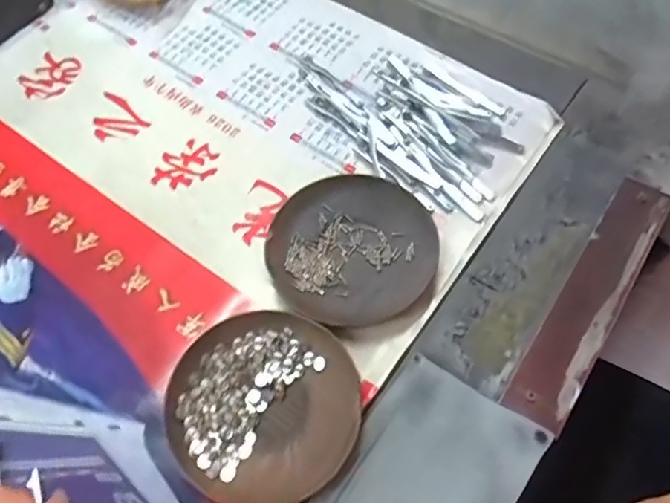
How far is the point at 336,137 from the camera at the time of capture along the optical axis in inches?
17.65

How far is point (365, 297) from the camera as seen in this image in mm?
372

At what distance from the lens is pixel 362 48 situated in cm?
50.0

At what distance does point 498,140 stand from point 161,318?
287 millimetres

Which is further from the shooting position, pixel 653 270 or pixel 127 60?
pixel 653 270

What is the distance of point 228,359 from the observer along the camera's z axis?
0.35 metres

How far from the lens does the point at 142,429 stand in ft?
1.12

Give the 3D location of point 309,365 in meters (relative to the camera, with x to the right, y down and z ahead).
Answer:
(-0.016, 0.072, 0.350)

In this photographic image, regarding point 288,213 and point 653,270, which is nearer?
point 288,213

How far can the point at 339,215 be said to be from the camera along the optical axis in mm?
402

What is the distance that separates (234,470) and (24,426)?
141mm

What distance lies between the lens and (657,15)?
491 mm

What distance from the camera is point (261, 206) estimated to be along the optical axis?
41.8 cm

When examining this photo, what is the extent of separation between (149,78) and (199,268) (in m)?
0.20

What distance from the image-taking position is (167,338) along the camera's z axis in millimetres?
371

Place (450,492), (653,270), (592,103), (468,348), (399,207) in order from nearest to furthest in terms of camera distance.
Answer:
(450,492) → (468,348) → (399,207) → (592,103) → (653,270)

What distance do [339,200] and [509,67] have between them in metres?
0.20

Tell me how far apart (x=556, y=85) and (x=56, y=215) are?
1.359ft

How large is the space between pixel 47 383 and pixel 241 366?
0.425ft

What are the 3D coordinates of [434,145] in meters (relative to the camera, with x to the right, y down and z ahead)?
(0.077, -0.082, 0.427)

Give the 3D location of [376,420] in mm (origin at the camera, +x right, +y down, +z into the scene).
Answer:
(26, 103, 339)

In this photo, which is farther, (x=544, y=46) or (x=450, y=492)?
(x=544, y=46)

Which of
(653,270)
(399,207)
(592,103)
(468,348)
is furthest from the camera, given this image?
(653,270)
